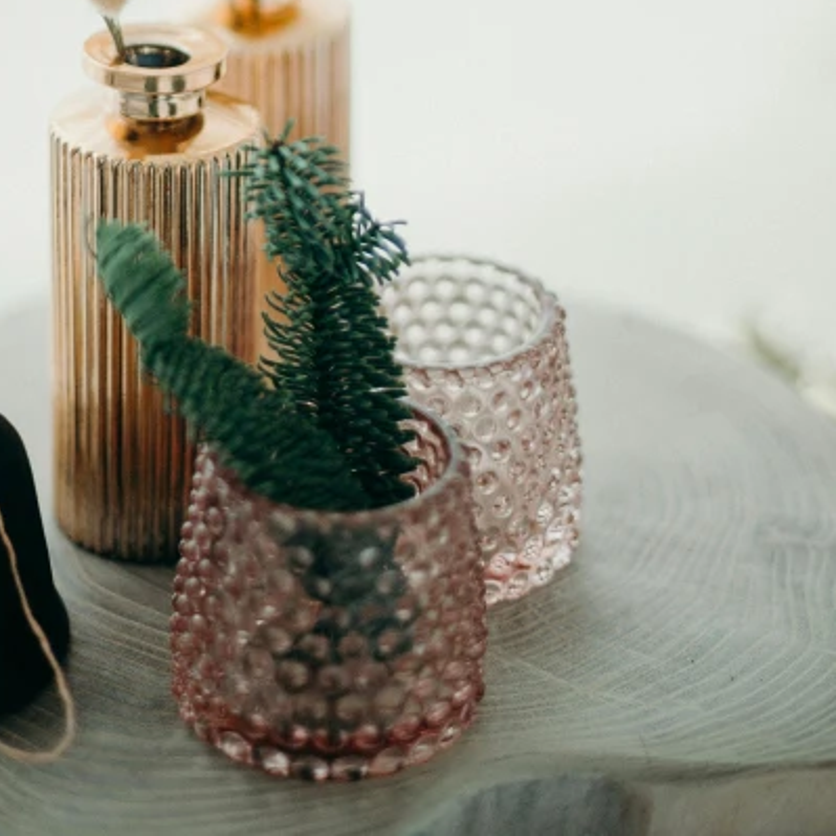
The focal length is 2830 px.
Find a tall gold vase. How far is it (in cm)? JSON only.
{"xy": [208, 239], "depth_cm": 70.6}
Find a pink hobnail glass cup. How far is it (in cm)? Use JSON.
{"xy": [330, 621], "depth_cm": 62.6}
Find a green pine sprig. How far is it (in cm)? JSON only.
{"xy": [332, 309], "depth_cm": 66.3}
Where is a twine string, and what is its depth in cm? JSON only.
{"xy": [30, 621], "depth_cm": 66.2}
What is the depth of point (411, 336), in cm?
76.2
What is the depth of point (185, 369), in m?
0.630
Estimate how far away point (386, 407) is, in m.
0.660
